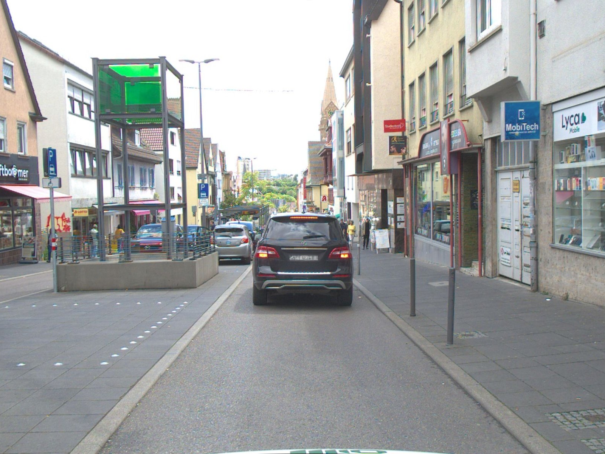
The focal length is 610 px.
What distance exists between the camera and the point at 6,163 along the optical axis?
26.6 metres

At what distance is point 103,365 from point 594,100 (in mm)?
8047

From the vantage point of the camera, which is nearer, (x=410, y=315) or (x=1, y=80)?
(x=410, y=315)

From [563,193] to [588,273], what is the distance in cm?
169

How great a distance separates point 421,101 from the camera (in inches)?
852

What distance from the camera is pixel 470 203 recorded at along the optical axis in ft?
54.5

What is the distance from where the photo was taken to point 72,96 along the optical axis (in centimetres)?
3557

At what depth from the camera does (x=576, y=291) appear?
10.3 meters

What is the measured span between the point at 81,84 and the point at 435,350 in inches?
1338

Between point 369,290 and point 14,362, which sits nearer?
point 14,362

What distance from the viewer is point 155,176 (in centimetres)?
5504

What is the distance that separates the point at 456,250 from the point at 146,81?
1010cm

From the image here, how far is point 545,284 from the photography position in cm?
1150

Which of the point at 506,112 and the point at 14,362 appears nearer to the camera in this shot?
the point at 14,362

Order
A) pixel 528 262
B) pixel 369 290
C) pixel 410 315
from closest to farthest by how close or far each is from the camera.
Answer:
pixel 410 315 < pixel 528 262 < pixel 369 290

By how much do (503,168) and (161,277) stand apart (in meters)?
8.26

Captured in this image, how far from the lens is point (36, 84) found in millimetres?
34160

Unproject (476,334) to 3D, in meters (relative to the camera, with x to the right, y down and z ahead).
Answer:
(2.36, 1.39, 8.27)

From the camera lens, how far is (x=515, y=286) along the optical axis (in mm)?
12492

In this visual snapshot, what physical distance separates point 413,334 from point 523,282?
5327 mm

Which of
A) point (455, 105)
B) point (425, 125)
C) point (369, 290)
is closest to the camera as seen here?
point (369, 290)

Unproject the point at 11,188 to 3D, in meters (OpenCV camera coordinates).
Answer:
(-12.37, -1.55, 26.02)

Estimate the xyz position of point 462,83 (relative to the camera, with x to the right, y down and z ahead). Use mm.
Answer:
(4345, -3703, 16511)
